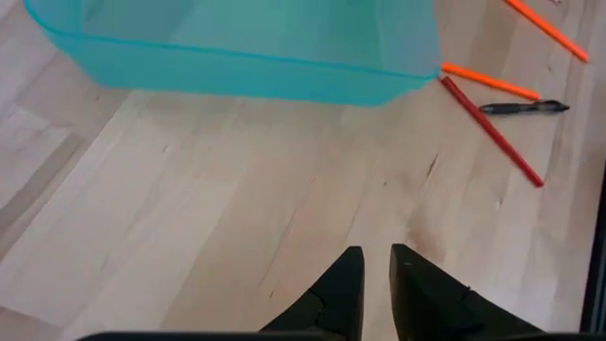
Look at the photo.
remaining fingertip advance to the red pencil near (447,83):
11.0 inches
fingertip-to-teal bin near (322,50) lateral offset:
left 1.0 inches
the red pencil in-plane end effector correction:
right 3.9 inches; up 1.8 inches
hand-cam up/down offset from the tool axis to the teal bin:
up 2.9 inches
the teal bin forward distance from tips along the approach axis:
9.5 inches
